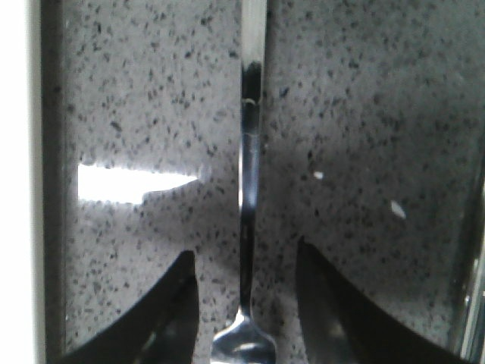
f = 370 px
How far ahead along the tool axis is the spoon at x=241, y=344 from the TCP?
0.5 in
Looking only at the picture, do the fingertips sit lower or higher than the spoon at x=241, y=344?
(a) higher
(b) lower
a
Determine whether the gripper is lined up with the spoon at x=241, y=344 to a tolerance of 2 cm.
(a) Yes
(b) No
b
